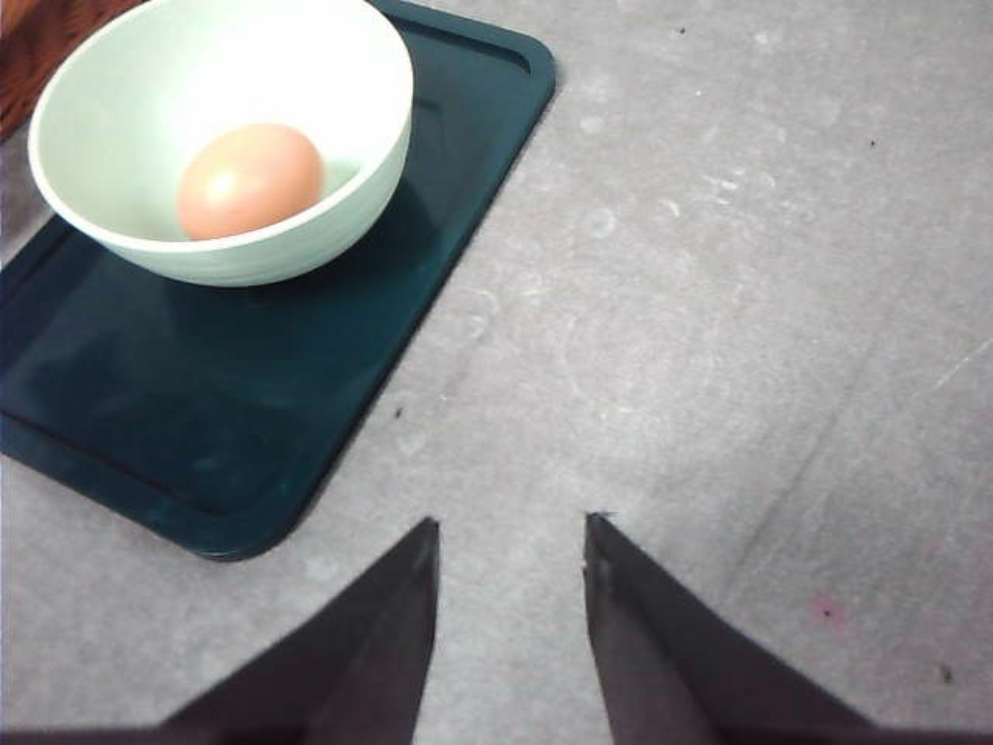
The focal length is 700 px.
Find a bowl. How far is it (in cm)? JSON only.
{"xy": [174, 73], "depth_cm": 27.5}
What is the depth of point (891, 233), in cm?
29.0
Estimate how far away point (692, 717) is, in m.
0.070
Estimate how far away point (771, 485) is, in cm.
24.3
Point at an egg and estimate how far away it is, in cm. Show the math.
Pixel: (256, 177)
Opposite edges: (177, 199), (318, 156)
Span in the image = √((318 − 177)² + (199 − 156)²) = 147 px
Physical span ≈ 5.5 cm
Depth = focal length × physical span ÷ span in the image = 700 × 5.5 ÷ 147 = 26.2 cm
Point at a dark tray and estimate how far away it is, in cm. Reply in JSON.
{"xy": [194, 407], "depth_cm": 25.6}
